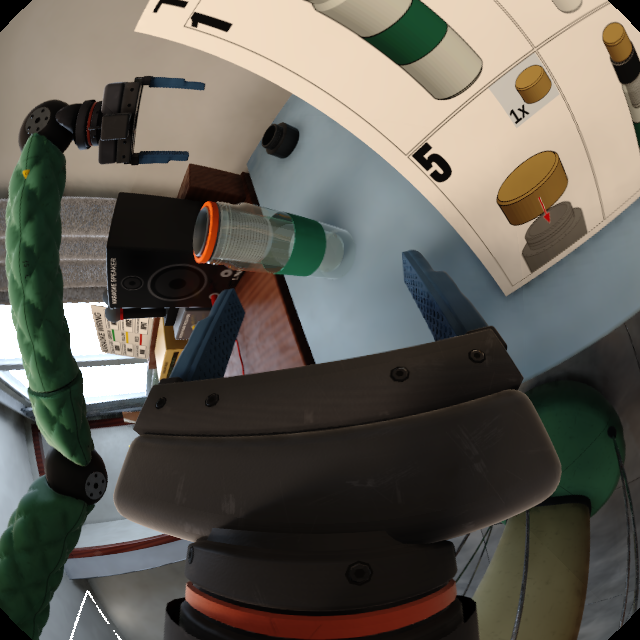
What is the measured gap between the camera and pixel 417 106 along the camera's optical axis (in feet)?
0.277

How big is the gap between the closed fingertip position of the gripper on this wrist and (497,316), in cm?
15.2

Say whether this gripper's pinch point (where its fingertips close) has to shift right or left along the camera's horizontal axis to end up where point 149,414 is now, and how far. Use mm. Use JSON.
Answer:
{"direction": "left", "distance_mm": 52}

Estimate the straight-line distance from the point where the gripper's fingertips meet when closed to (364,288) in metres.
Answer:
0.143

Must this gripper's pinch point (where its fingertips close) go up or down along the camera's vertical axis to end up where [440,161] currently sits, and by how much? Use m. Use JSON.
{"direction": "up", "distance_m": 0.058}

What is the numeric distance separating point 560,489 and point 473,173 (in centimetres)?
89.1

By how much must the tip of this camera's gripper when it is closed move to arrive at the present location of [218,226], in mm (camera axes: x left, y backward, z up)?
(79, -34, 52)

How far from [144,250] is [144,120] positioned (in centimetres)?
38.1

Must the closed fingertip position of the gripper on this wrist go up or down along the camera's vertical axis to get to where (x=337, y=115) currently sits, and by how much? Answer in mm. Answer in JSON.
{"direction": "up", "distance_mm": 72}

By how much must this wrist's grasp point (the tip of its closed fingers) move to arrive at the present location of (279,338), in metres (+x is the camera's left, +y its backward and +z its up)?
(0.064, -0.260, -0.051)

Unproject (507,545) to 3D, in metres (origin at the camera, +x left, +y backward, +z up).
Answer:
(-0.477, -0.351, -0.574)

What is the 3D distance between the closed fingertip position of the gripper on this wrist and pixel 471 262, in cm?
14.2

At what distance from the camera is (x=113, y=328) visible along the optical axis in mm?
770

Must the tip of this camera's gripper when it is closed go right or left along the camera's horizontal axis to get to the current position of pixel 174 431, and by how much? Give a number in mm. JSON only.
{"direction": "left", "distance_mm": 39}

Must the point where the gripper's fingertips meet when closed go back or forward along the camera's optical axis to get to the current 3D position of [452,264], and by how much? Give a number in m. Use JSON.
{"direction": "forward", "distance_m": 0.058}

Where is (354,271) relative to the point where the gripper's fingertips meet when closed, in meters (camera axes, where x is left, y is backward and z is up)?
(-0.041, -0.143, 0.034)

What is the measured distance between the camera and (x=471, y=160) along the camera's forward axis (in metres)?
0.100

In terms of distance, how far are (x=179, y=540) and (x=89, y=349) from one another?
223.4cm

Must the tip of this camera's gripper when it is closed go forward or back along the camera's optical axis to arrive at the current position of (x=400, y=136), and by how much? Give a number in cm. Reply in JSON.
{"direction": "back", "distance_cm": 5.3}

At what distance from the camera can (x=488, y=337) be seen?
60mm
